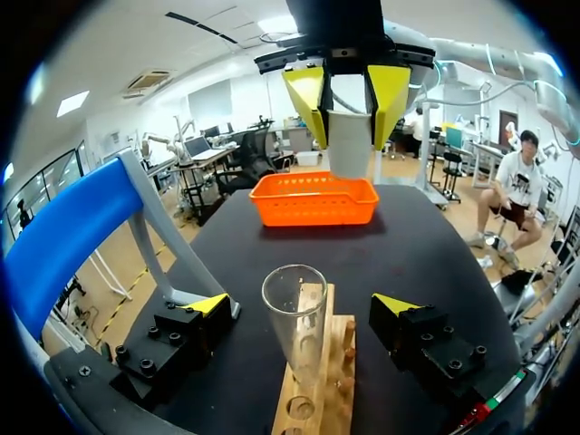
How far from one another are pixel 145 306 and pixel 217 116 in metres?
5.920

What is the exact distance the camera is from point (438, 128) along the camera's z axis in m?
3.430

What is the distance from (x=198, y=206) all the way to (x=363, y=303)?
2439 millimetres

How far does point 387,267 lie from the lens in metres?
0.321

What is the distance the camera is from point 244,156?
1.569m

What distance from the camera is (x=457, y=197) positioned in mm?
1988

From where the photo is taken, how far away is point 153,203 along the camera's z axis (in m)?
0.168

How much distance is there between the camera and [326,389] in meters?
0.154

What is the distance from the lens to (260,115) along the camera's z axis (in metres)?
3.959

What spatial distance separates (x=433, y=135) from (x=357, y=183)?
11.818ft

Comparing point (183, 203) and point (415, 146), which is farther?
point (415, 146)

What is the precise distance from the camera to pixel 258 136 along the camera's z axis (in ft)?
5.617

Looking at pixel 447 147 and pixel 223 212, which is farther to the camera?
pixel 447 147

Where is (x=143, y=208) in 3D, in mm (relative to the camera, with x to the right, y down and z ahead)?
(-172, -20, 162)

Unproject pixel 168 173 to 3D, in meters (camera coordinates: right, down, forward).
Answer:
(-3.211, -1.308, 3.793)

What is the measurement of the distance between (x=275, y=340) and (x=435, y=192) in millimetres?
2535

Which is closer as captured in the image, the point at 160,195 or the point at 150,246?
the point at 150,246
